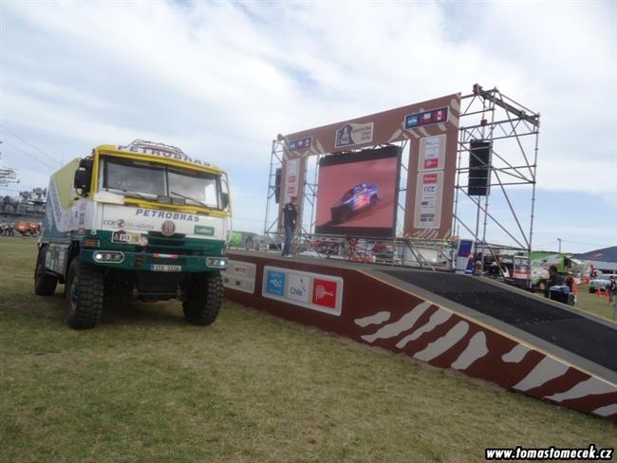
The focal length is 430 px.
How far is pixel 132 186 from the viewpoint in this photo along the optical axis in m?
6.71

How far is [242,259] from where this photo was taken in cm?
1060

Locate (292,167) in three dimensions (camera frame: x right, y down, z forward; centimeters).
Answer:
(-62, -254, 1708)

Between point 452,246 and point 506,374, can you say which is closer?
point 506,374

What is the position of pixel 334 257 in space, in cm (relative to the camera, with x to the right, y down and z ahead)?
(90, 90, 1490)

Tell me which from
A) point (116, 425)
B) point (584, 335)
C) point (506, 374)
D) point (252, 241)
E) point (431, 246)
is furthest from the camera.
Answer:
point (252, 241)

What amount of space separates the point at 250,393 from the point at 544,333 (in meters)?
4.02

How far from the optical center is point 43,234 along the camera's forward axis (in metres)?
10.4

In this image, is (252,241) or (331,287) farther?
(252,241)

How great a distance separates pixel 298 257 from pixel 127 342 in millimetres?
5897

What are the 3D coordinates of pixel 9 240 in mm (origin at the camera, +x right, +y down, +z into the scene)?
(-23241, 700, 33469)

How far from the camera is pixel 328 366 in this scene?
19.0 ft

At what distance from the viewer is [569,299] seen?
1072 centimetres

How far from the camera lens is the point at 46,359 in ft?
16.7

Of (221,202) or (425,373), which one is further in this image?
(221,202)

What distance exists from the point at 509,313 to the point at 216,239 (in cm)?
475

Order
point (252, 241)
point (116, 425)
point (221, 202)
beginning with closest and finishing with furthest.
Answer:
point (116, 425), point (221, 202), point (252, 241)

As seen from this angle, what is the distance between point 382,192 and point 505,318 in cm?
749

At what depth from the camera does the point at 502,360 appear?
5.25 metres

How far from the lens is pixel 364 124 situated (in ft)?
46.0

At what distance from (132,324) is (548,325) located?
6589 millimetres

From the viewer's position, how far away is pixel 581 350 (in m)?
5.33

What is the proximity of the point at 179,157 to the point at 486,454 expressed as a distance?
5989mm
